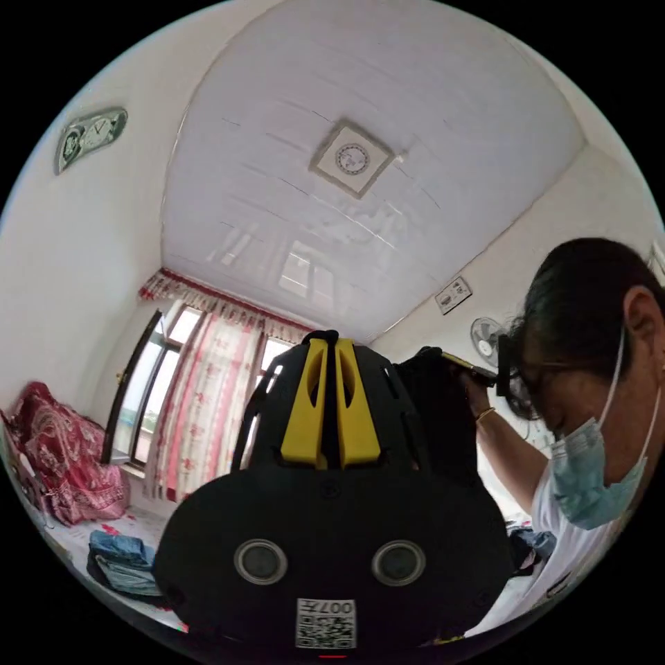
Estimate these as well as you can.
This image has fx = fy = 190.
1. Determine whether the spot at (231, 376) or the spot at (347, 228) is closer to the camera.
The spot at (347, 228).
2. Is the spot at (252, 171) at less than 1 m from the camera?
No.
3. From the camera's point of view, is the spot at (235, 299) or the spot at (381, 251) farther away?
The spot at (235, 299).
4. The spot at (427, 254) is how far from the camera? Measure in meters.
About 2.25 m.
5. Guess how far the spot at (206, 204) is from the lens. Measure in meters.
About 1.62 m.
